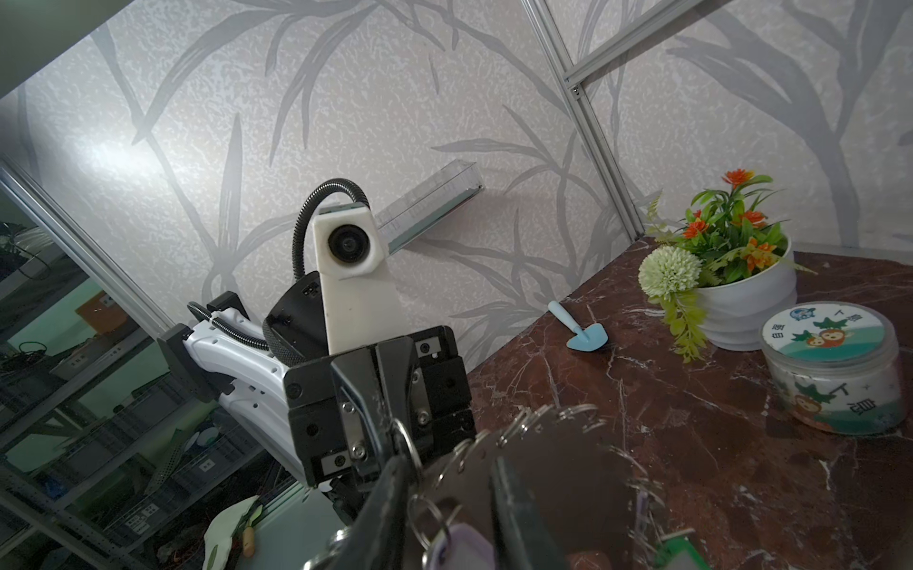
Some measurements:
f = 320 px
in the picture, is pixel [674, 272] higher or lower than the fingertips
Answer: higher
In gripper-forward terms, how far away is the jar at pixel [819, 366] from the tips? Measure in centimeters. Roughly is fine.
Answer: 16 cm
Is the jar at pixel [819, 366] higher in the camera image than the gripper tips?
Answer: yes
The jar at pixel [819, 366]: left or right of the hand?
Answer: right
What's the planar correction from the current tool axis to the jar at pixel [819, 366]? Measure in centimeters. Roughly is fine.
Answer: right 33 cm, down 10 cm
